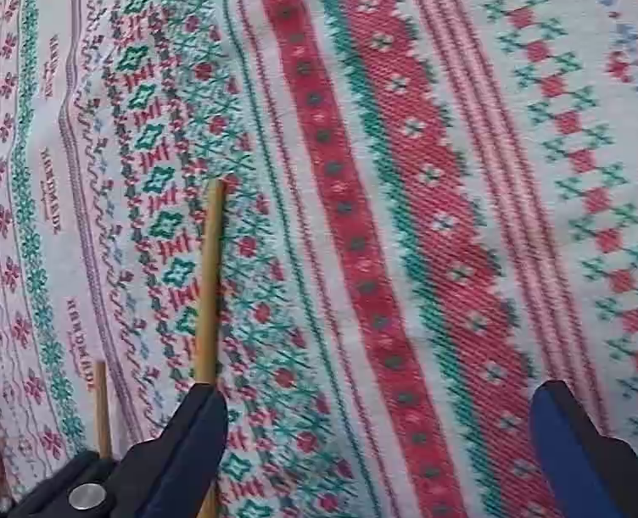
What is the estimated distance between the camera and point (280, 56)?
0.166 m

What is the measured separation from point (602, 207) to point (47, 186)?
0.229 meters

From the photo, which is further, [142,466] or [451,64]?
[451,64]

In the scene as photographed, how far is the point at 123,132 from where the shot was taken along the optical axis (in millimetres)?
200

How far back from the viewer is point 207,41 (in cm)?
17.9

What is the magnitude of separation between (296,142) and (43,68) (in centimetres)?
17.3

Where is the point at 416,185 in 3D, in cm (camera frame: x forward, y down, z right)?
(14.6, -2.1, 2.8)

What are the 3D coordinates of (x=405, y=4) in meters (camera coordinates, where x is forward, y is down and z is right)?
(0.146, -0.079, 0.025)

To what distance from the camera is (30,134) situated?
0.773ft

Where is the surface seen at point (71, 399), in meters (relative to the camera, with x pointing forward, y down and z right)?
(0.218, 0.065, -0.116)

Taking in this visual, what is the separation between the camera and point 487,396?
138mm

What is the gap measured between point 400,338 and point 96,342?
13.3 centimetres

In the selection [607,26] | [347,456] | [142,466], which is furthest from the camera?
[347,456]

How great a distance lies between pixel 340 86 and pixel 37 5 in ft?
0.719

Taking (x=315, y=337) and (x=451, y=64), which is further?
(x=315, y=337)

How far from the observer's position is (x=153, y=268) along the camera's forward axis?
192 millimetres

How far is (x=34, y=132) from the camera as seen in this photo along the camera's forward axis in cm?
23.3

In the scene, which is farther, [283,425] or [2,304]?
[2,304]

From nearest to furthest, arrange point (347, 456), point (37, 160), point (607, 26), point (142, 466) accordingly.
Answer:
point (142, 466), point (607, 26), point (347, 456), point (37, 160)

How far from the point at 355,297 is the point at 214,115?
3.25 inches

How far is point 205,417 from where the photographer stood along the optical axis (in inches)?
4.14

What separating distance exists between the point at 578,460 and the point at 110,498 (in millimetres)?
83

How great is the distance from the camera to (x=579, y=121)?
12.5 centimetres
